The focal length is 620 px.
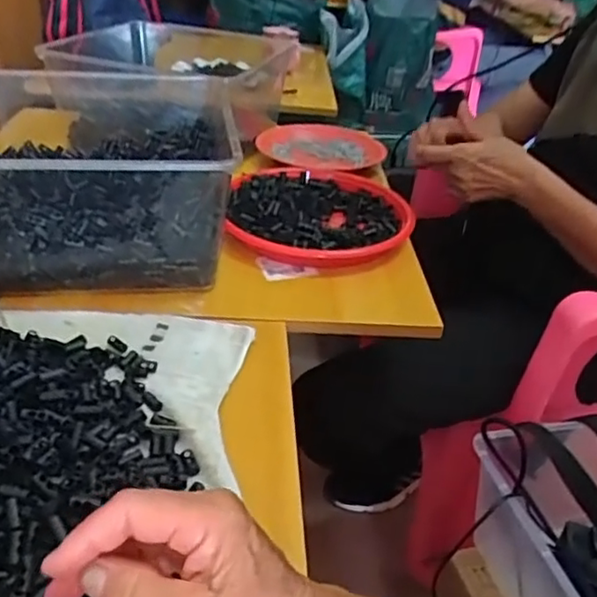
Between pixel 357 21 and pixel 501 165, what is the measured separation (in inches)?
47.79

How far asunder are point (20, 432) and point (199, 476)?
0.120 metres

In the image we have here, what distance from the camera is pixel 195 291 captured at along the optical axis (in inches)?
24.52

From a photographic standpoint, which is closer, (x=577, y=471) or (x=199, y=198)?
(x=199, y=198)

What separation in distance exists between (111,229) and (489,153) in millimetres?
444

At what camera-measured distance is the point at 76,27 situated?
1104 millimetres

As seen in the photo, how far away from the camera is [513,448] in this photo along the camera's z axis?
701mm

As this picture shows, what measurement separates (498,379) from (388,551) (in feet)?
1.308

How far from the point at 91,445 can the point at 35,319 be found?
17.8 centimetres

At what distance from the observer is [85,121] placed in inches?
35.48

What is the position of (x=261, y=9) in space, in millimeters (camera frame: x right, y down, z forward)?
(-121, -939, 2022)

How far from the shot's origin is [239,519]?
285 millimetres

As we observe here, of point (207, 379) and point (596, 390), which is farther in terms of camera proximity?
point (596, 390)

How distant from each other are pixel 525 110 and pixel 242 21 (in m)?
1.365

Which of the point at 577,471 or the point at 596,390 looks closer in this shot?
the point at 577,471

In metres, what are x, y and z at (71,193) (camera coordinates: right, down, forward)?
(-0.261, -0.121, 0.716)

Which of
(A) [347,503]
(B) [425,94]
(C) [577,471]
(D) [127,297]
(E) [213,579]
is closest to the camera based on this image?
(E) [213,579]

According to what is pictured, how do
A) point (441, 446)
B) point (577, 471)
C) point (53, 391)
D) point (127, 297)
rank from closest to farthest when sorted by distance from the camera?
point (53, 391), point (127, 297), point (577, 471), point (441, 446)

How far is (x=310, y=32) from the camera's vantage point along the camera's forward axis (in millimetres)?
1748

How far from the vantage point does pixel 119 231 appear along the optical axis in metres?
0.581

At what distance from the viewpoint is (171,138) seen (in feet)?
2.489

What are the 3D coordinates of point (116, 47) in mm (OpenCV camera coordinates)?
(-293, -404, 1006)

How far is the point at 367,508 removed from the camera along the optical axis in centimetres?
101.7
